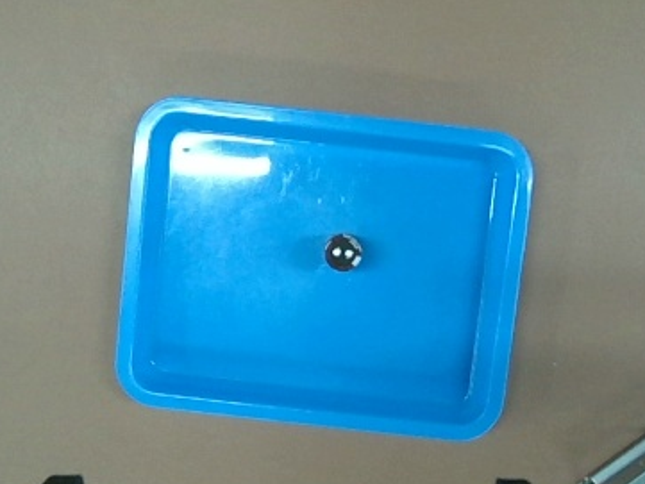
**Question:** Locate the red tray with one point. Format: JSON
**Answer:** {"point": null}

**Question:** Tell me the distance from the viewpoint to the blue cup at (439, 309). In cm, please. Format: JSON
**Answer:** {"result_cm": null}

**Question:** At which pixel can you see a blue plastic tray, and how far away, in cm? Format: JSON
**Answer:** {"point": [172, 356], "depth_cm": 61.5}

